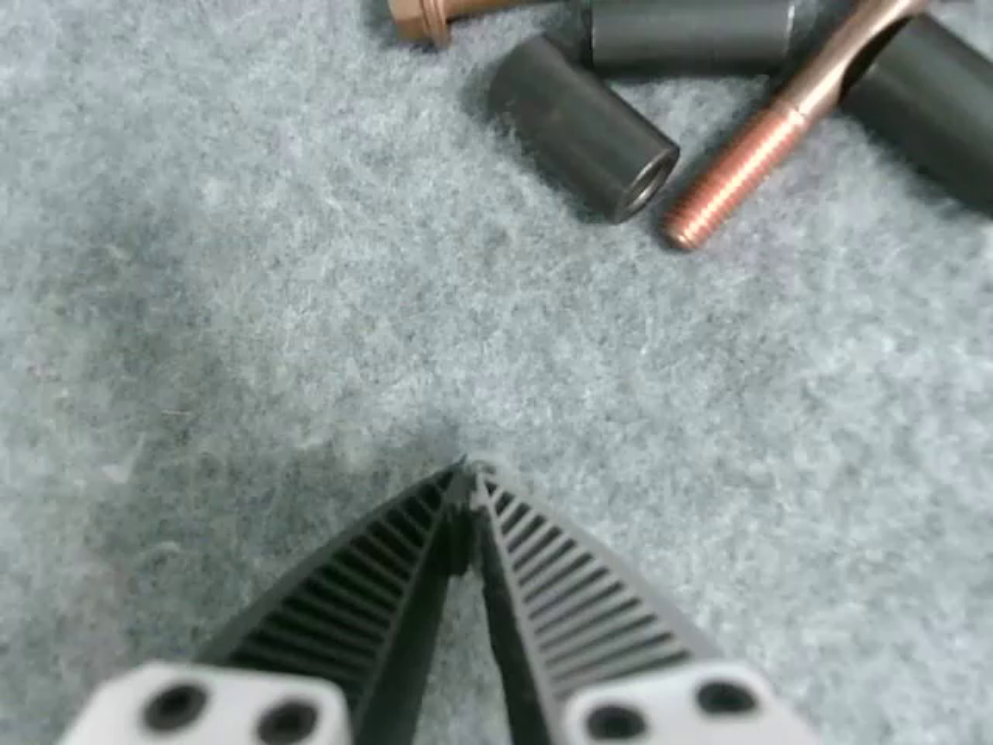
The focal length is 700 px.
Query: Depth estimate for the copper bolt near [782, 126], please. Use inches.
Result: Looks like 4.7 in.
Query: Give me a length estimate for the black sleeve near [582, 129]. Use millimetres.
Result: It comes to about 37 mm.
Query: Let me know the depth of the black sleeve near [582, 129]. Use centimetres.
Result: 12.4 cm or so.
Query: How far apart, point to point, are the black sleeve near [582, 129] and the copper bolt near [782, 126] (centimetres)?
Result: I get 3.4 cm.
